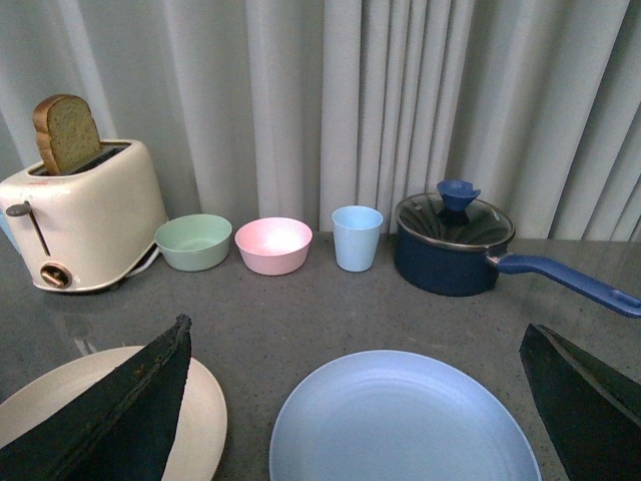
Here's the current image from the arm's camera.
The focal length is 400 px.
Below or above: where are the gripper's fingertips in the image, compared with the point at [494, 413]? Above.
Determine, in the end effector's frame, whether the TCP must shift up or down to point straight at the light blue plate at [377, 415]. Down.
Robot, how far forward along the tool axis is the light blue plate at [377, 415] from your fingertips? 17.6 cm.
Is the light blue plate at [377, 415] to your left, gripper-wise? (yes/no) No.
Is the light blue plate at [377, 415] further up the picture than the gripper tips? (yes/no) No.
